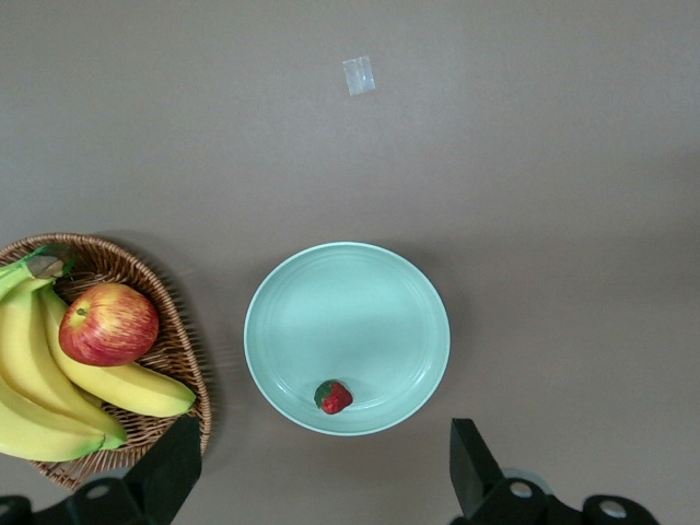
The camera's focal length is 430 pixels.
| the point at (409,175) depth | 39.9 centimetres |
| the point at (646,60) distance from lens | 37.6 centimetres |
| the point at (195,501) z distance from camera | 47.5 centimetres |
